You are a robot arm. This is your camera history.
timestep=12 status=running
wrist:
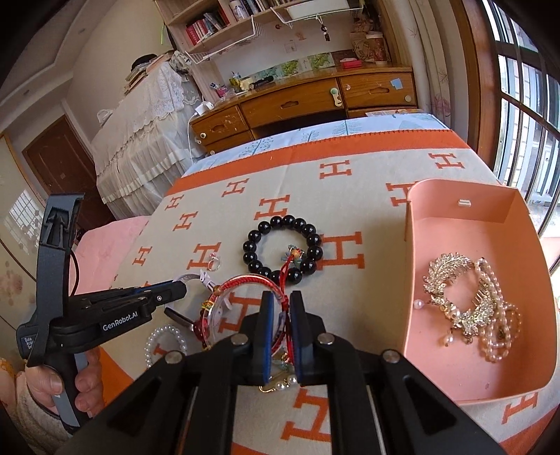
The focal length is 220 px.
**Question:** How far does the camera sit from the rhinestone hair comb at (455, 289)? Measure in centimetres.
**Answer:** 12.7

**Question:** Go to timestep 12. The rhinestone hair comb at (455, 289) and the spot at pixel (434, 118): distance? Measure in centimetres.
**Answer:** 40.8

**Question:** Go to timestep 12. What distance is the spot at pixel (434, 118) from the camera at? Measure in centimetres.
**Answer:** 31.7

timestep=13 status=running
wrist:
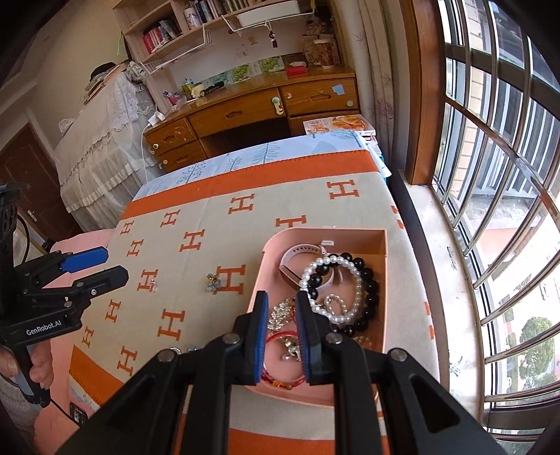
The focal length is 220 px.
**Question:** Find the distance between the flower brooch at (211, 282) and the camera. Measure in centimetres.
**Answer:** 27.2

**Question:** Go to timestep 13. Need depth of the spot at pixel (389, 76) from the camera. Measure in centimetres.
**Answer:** 58.5

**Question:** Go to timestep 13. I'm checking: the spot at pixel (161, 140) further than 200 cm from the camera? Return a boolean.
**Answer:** False

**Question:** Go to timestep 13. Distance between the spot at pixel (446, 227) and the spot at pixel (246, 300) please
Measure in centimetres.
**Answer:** 74.3

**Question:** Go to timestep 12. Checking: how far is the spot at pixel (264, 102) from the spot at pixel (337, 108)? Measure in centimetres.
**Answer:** 34.5

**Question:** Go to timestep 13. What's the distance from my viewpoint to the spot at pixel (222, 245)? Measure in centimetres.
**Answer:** 32.5

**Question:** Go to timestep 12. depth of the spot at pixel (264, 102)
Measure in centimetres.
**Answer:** 86.8

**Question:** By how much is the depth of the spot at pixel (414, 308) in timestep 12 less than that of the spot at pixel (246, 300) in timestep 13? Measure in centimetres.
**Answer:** 12.4

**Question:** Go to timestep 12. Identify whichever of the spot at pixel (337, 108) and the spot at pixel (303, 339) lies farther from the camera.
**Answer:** spot at pixel (337, 108)

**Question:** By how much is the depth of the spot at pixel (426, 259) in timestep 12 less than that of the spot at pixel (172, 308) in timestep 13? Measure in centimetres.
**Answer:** 12.1

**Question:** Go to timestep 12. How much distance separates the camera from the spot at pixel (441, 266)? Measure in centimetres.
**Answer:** 13.5

